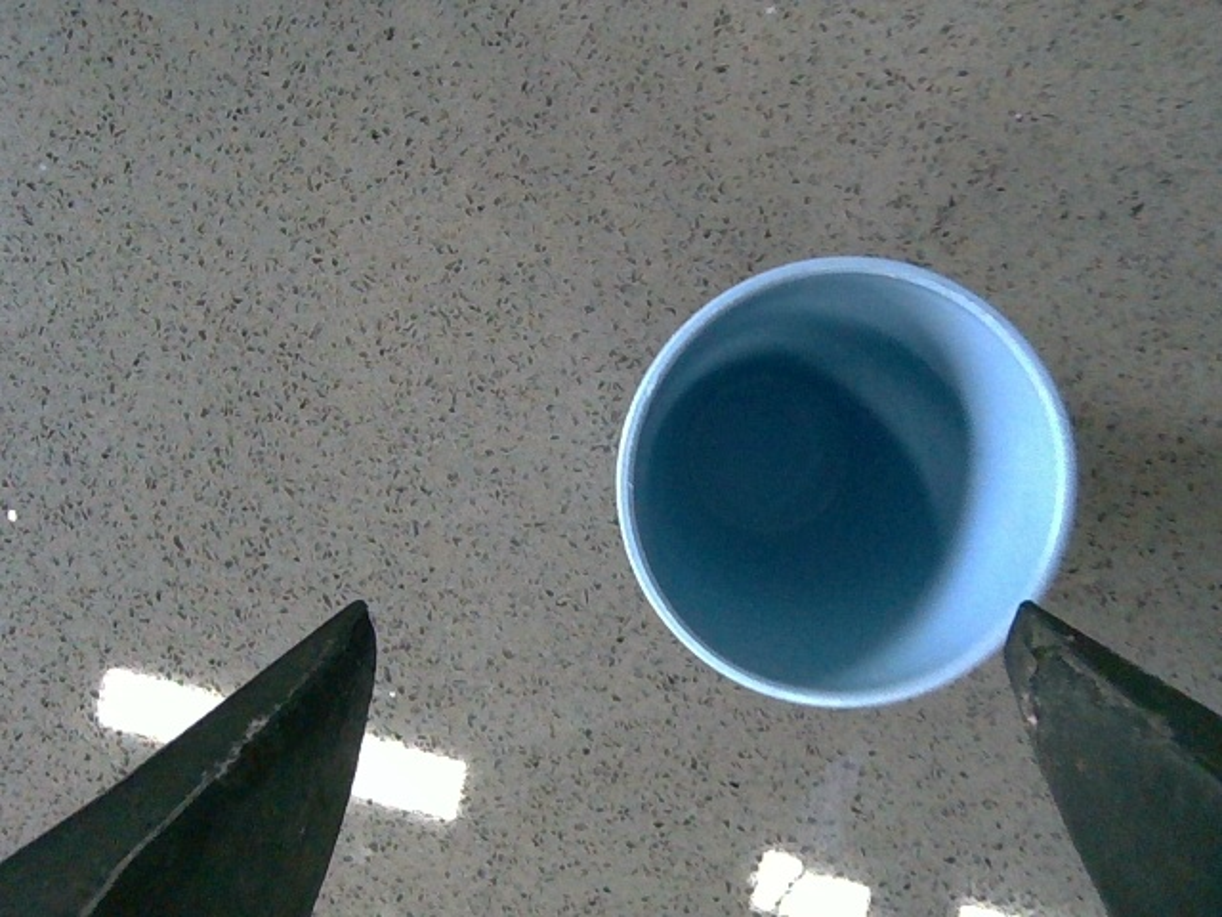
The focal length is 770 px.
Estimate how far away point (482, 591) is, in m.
0.238
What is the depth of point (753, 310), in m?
0.142
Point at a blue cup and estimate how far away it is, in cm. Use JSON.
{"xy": [846, 469], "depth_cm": 22.8}
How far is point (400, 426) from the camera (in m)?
0.238
